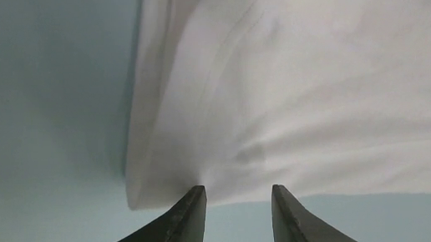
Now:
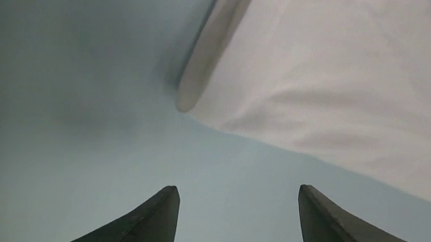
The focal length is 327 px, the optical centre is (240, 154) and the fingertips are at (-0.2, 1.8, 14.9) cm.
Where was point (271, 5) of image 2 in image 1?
[201, 71]
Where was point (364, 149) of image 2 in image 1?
[375, 171]
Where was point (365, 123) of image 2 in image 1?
[368, 146]
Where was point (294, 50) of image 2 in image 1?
[248, 105]
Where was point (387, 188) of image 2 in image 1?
[417, 196]
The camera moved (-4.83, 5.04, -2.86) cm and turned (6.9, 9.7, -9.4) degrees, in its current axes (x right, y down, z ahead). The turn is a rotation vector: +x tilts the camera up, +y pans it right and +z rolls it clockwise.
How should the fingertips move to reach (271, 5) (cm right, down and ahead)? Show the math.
Match in image 1: (201, 71)
Lens distortion: small
With the camera's turn undone = (201, 71) rotated by (-6.9, -9.7, 9.4) degrees = (156, 100)
Shift in x = 156 - 271 = -115 px
Pixels from centre = 156 - 240 = -84 px
Depth = (focal length · move right - pixels from centre · move ahead) / shift = (327 · (-4.83) - (-84) · (-2.86)) / (-115) = (-1579.41 - 240.24) / (-115) = -1819.65 / (-115) = 15.8 cm
Right of the camera = (x - centre x) · depth / focal length = (271 - 240) · 15.8 / 327 = 1.5 cm
Down from the camera = (y - centre y) · depth / focal length = (5 - 154) · 15.8 / 327 = -7.2 cm
Offset = (right, down, depth) - fingertips = (1.5, -7.2, 15.8) - (-0.2, 1.8, 14.9) = (1.7, -9.0, 0.9) cm
Is that point where the fingertips would close? no
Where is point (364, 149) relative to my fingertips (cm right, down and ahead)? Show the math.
Match in image 1: (375, 171)
Lens distortion: small
With the camera's turn undone = (375, 171) rotated by (-6.9, -9.7, 9.4) degrees = (308, 226)
Shift in y = 226 - 149 = 77 px
Pixels from centre = 226 - 154 = 72 px
Depth = (focal length · move down - pixels from centre · move ahead) / shift = (327 · 5.04 - 72 · (-2.86)) / 77 = (1648.08 - (-205.92)) / 77 = 1854 / 77 = 24.1 cm
Right of the camera = (x - centre x) · depth / focal length = (364 - 240) · 24.1 / 327 = 9.1 cm
Down from the camera = (y - centre y) · depth / focal length = (149 - 154) · 24.1 / 327 = -0.4 cm
Offset = (right, down, depth) - fingertips = (9.1, -0.4, 24.1) - (-0.2, 1.8, 14.9) = (9.3, -2.2, 9.2) cm
Is that point where the fingertips would close? no
